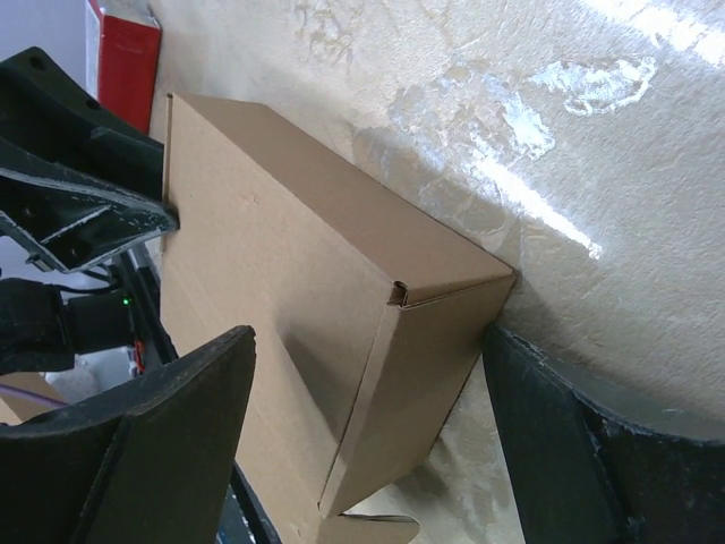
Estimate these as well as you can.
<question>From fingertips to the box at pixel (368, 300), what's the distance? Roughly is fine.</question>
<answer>Estimated at 3 centimeters.</answer>
